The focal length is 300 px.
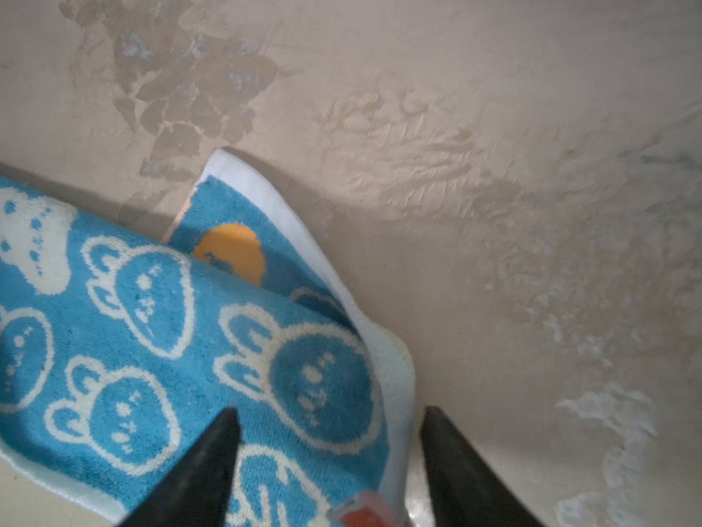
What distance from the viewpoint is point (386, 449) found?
0.112m

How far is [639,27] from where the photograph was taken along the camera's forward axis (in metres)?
0.132

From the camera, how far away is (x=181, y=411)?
0.128 m

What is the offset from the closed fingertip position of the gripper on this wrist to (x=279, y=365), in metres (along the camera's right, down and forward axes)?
(-0.021, -0.012, 0.019)

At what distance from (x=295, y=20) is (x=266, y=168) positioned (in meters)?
0.075

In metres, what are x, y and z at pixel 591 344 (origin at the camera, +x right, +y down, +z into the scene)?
(0.094, 0.030, 0.124)

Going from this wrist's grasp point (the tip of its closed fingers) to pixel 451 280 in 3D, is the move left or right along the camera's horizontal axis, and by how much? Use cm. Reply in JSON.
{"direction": "right", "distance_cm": 5.1}

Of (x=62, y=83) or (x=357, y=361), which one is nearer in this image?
(x=357, y=361)

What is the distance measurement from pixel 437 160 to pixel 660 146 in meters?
0.086

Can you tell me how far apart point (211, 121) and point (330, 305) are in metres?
0.112

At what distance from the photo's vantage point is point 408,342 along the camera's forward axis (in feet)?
0.431

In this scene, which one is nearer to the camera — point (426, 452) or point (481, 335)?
point (426, 452)

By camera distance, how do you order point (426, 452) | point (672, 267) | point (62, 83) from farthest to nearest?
1. point (62, 83)
2. point (672, 267)
3. point (426, 452)

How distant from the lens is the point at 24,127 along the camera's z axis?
0.547 feet

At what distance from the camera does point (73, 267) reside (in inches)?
5.29

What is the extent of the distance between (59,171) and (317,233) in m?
0.160

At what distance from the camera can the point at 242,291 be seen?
0.386 ft

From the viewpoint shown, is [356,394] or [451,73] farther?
[451,73]

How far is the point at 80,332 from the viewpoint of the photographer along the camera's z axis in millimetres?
139

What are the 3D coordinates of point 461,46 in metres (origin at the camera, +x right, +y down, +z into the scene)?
(0.051, -0.094, 0.140)

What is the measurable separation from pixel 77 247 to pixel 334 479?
150 millimetres

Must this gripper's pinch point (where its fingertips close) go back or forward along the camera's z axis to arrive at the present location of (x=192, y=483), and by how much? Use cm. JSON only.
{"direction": "back", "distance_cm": 3.1}

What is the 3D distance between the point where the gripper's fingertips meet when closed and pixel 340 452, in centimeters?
2.5

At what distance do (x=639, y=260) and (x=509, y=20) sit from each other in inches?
4.38

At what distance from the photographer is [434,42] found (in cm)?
14.2

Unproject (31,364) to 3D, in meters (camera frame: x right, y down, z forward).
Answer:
(-0.164, 0.048, 0.142)

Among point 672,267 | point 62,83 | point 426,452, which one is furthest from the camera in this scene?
point 62,83
